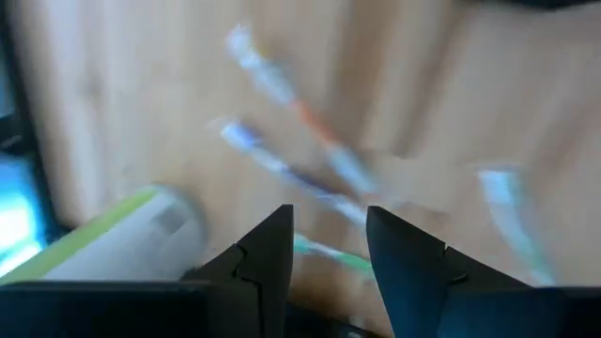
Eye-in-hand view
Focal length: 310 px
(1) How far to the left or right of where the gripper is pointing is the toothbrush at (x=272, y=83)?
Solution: left 3.7 centimetres
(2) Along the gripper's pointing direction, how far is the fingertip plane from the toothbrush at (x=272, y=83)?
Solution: 17.8 centimetres
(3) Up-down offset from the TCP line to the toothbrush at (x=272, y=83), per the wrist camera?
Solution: up 3.7 centimetres
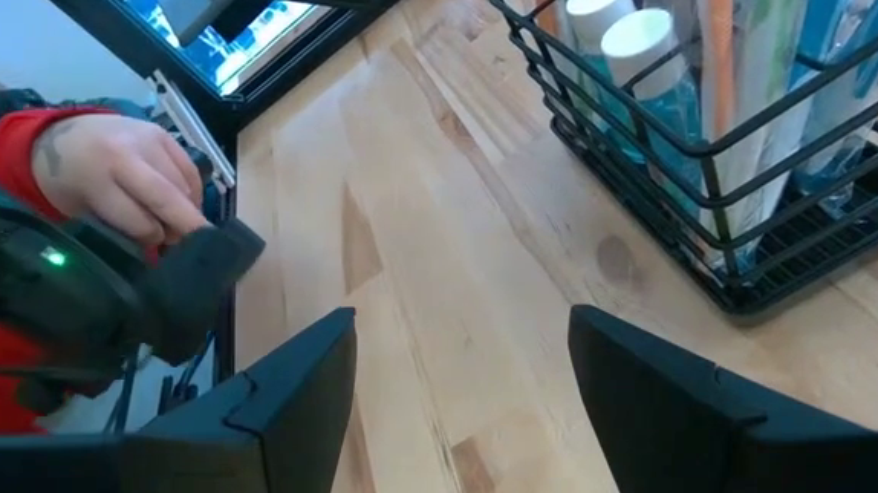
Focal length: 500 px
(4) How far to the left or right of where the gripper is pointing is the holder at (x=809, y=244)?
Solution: right 12.0 centimetres
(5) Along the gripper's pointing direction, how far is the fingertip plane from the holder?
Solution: 6.0 centimetres
